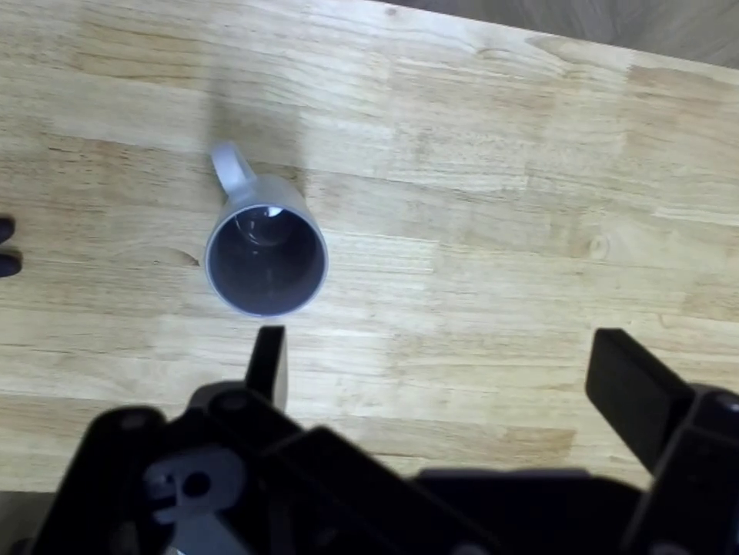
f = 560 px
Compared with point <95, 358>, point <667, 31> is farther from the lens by 67.2 centimeters.
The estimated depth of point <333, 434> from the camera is 9.7 centimeters.
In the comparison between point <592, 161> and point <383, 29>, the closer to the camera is point <383, 29>.
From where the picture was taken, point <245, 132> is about 46.8 centimeters away.
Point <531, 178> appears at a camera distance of 53.0 centimeters.
